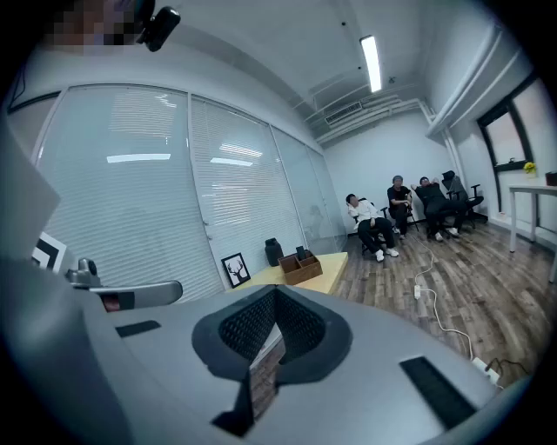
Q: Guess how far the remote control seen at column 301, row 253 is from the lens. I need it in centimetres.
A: 72.8cm
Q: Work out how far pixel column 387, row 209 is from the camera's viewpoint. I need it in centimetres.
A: 260.1cm
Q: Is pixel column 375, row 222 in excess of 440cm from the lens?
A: No
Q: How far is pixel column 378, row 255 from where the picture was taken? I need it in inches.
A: 70.4in
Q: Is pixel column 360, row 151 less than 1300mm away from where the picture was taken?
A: No
